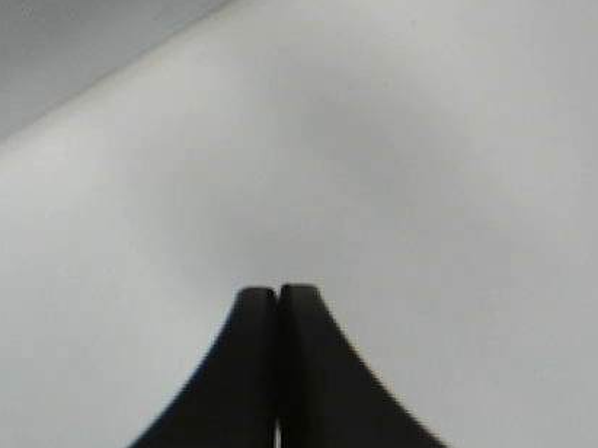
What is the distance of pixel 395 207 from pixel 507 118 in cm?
7.1

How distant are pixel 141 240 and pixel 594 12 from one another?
0.25 meters

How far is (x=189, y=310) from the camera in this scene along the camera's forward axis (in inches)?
13.71

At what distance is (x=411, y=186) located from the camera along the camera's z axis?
0.35 metres

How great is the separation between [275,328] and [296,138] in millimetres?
256

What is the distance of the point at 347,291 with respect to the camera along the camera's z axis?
1.149ft

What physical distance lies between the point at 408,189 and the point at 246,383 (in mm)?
273

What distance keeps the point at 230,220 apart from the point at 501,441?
0.16 meters

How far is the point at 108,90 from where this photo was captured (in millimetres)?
351

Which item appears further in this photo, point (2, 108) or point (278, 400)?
point (2, 108)

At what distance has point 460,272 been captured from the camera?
0.35 metres

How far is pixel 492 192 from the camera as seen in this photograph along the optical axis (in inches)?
13.93

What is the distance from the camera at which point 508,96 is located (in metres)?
0.36

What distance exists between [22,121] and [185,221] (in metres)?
0.09

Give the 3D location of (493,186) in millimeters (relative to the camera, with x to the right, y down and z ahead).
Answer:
(95, -18, 354)

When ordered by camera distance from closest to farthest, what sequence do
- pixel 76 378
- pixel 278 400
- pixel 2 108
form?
1. pixel 278 400
2. pixel 2 108
3. pixel 76 378

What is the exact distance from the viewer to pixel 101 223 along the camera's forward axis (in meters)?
0.35

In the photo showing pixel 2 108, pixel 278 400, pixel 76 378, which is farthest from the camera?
pixel 76 378

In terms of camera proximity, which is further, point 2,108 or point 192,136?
point 192,136

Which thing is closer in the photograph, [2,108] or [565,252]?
[2,108]

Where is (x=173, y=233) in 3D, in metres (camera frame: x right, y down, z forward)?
(-0.061, 0.005, 0.349)

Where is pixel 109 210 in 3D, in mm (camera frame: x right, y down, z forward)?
(-92, -7, 349)

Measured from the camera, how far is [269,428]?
0.270ft
